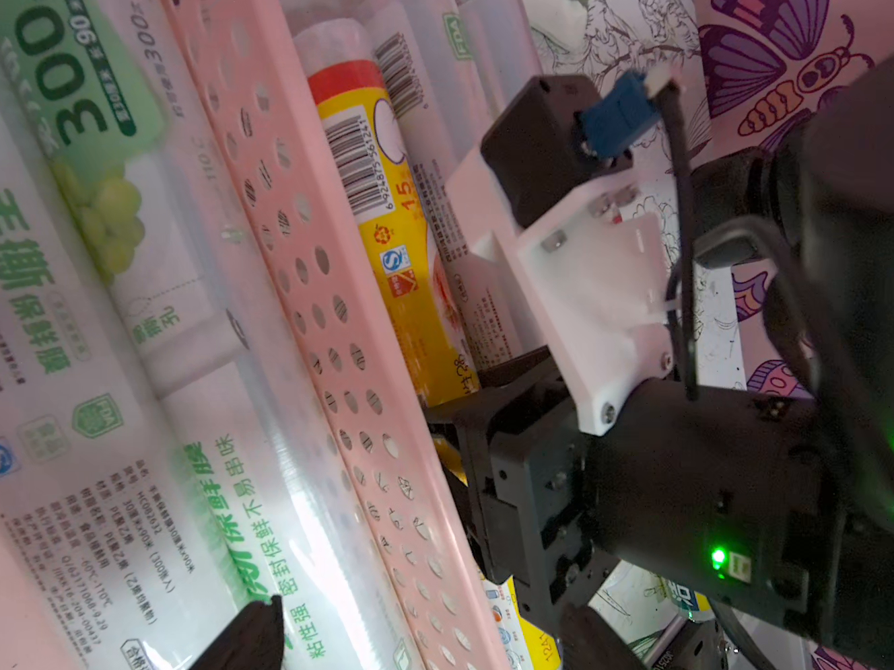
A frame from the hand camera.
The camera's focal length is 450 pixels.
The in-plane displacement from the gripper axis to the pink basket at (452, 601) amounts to 0.9 cm to the right and 4.1 cm down.
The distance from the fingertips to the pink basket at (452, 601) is 5.7 cm.
